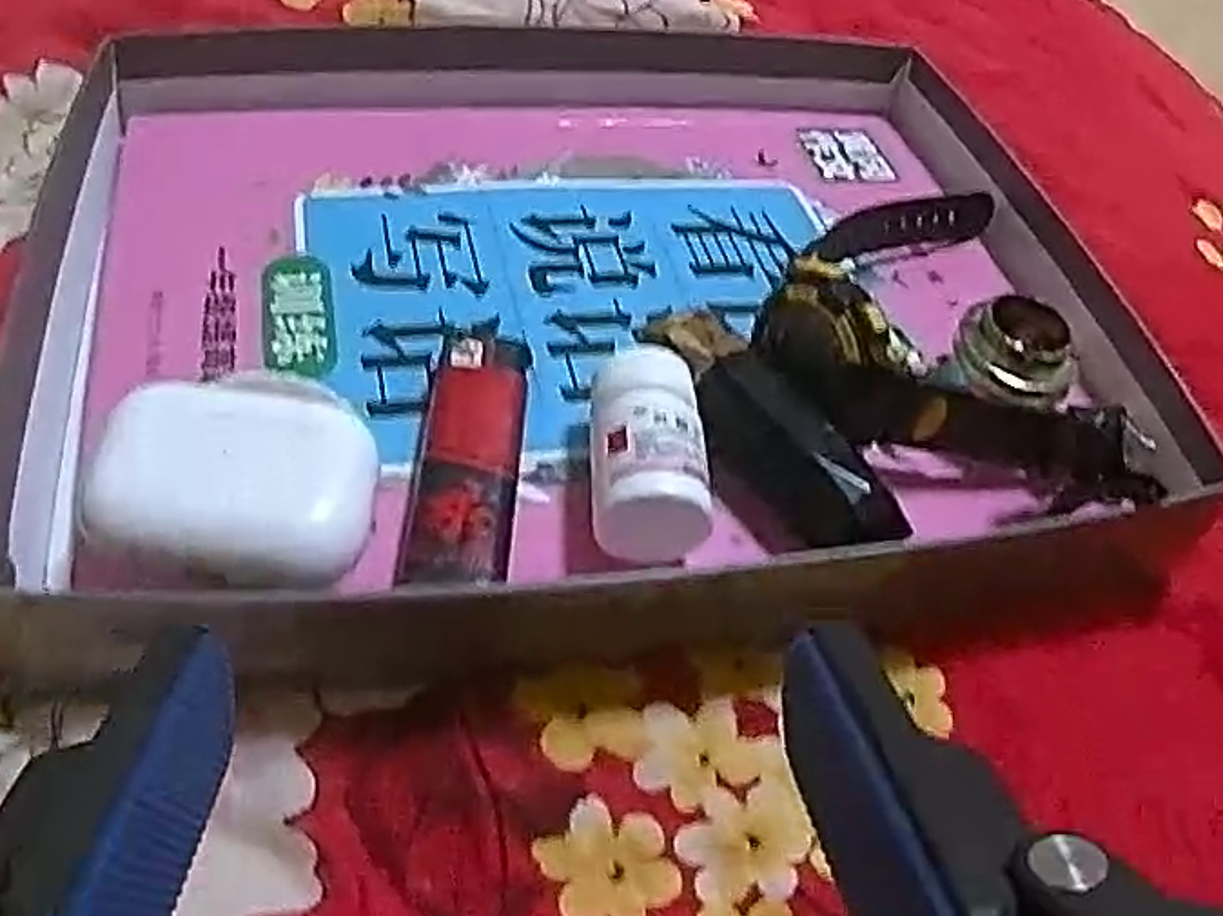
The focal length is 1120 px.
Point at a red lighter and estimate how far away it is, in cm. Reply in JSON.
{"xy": [467, 470], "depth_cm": 25.4}
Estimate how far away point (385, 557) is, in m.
0.246
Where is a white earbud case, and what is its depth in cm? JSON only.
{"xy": [231, 485], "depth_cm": 20.9}
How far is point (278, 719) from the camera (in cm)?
22.2
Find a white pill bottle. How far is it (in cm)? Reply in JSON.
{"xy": [648, 452], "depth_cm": 24.2}
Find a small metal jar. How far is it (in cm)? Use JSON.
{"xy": [1020, 352], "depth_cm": 27.2}
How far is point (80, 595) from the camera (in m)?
0.195
